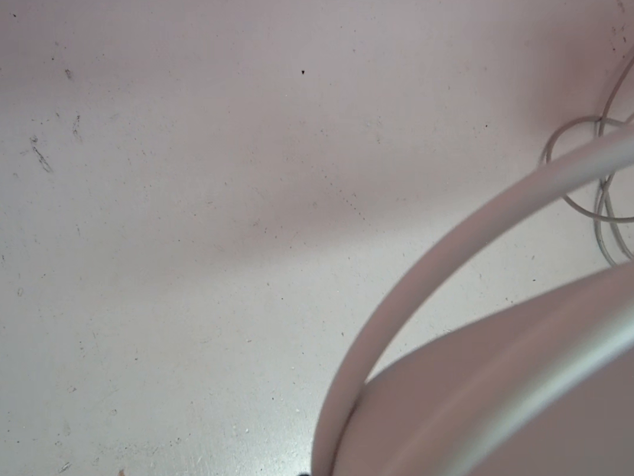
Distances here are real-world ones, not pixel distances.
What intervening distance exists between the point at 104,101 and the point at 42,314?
133 millimetres

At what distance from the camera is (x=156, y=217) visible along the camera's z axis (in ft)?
0.89

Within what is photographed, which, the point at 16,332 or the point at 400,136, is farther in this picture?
the point at 400,136

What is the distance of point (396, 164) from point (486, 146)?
0.280 feet

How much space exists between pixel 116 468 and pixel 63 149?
7.75 inches

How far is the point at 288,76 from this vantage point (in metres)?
0.30

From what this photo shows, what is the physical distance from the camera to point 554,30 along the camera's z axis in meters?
0.37

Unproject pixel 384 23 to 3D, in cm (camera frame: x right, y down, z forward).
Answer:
(5.3, -15.3, 32.2)

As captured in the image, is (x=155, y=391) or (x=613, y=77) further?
(x=613, y=77)

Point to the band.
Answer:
(551, 394)

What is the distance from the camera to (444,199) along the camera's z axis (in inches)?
12.98

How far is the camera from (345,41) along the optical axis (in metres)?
0.31

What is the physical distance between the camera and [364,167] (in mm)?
312

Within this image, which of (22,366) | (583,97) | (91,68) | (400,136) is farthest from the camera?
(583,97)

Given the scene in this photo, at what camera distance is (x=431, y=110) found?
1.081ft

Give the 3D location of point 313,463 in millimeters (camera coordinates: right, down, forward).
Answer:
(-1, 49, 87)

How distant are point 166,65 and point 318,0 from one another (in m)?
0.12

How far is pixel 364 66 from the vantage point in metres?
0.32
